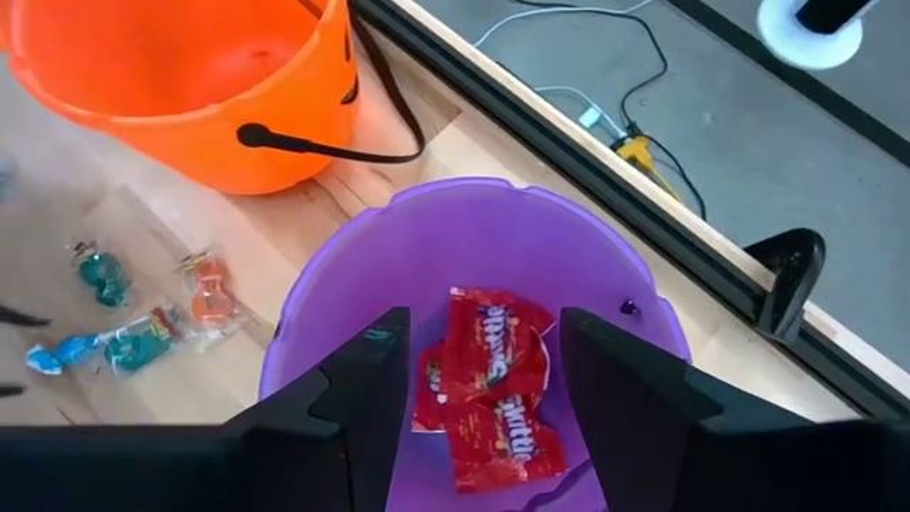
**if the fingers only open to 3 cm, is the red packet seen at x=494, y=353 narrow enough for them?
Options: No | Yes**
No

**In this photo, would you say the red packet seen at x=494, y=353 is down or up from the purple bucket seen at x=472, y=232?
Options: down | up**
down

